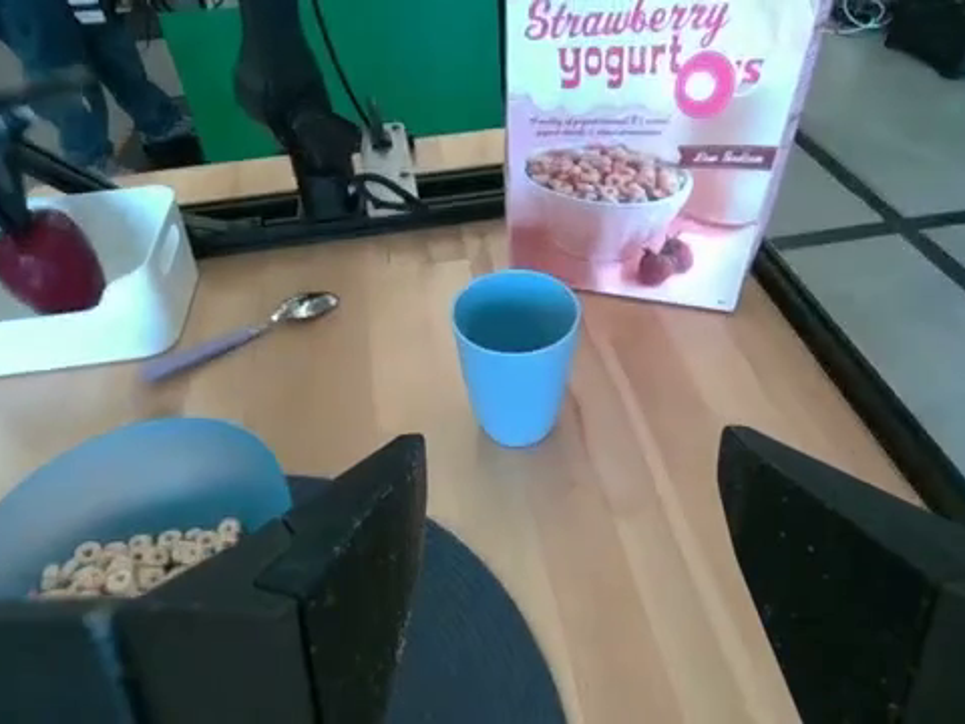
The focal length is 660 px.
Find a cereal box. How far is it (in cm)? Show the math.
Position in the image: (656, 147)
Opposite edges: (507, 155), (787, 155)
Span in the image = 787 - 507 = 280 px
True span ≈ 20.1 cm
Distance from the camera = focal length × true span / span in the image = 660 × 20.1 / 280 = 47.4 cm
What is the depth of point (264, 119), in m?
0.55
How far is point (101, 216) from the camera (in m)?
0.57
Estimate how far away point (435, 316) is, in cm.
55.5
